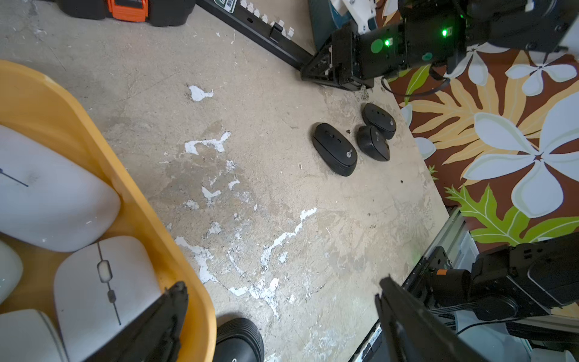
If I nudge the black mice at (x=334, y=147) horizontally to decrease its separation from the gripper, does it move left or right?
(A) right
(B) left
Answer: (B) left
To slide the white mice at (x=105, y=279) toward the black mice at (x=334, y=147), which way should I push it, left or right, from the camera's view?
(A) right
(B) left
Answer: (A) right
Sliding a ruler held flat across the picture from its top edge downward, which of the black mice at (x=334, y=147) or the white mice at (x=105, y=279) does the ruler reach first?
(A) the black mice
(B) the white mice
Answer: (A) the black mice
Suppose a radar at the camera lens pinged once. Would the echo off the white mice at (x=105, y=279) arrive after the echo off the black mice at (x=334, y=147)?
(A) yes
(B) no
Answer: (B) no
